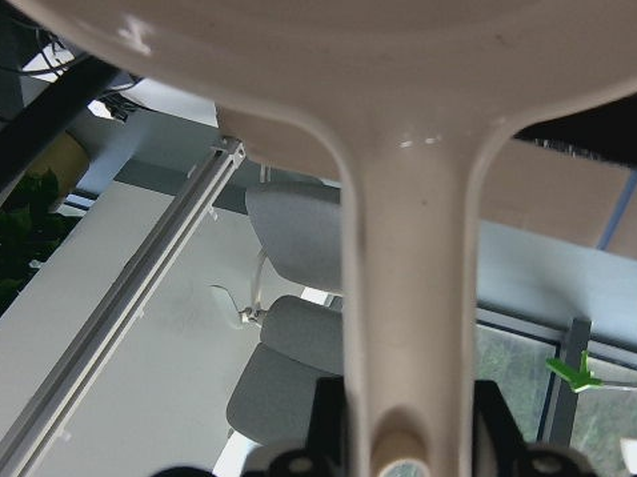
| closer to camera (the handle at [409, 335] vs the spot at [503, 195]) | the handle at [409, 335] |
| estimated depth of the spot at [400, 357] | 13.1 cm |
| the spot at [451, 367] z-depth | 13.0 cm |
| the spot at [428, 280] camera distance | 13.0 cm |
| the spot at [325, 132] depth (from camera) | 13.8 cm |
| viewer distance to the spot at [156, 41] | 13.6 cm |
